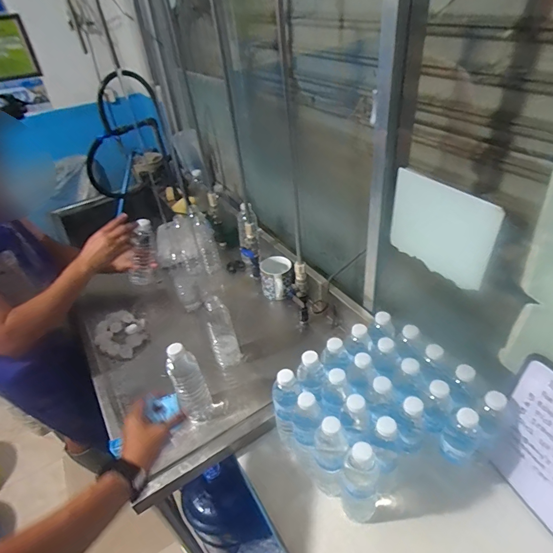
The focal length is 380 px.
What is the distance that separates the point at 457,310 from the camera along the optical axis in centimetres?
79.7

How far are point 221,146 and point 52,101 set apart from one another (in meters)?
0.75

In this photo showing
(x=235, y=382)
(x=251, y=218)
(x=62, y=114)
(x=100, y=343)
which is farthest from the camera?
(x=62, y=114)

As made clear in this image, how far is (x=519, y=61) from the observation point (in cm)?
66.6

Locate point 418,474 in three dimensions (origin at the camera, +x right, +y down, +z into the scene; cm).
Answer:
(26.7, 37.4, 71.1)

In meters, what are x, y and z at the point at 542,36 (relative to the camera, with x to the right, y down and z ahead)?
(0.443, -0.399, 0.628)

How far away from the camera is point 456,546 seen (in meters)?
0.63

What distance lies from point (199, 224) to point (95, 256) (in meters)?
0.34

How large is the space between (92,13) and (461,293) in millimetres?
1596

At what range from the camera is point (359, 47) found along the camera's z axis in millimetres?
951

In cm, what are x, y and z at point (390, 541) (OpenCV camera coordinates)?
(19.6, 45.5, 64.9)

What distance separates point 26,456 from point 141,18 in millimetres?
1878

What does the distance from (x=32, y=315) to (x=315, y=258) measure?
70.9cm

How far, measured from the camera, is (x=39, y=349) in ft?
3.58

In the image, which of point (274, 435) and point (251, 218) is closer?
point (274, 435)

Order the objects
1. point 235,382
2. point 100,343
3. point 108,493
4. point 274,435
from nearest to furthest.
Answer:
point 108,493
point 274,435
point 235,382
point 100,343

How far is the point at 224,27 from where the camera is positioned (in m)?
1.13

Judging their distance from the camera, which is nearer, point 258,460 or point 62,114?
point 258,460

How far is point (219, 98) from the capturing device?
4.639 ft

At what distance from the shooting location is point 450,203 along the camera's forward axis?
61.9 cm

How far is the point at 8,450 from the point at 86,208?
1.16 metres

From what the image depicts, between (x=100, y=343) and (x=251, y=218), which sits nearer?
(x=100, y=343)

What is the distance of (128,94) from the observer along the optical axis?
172.1 centimetres
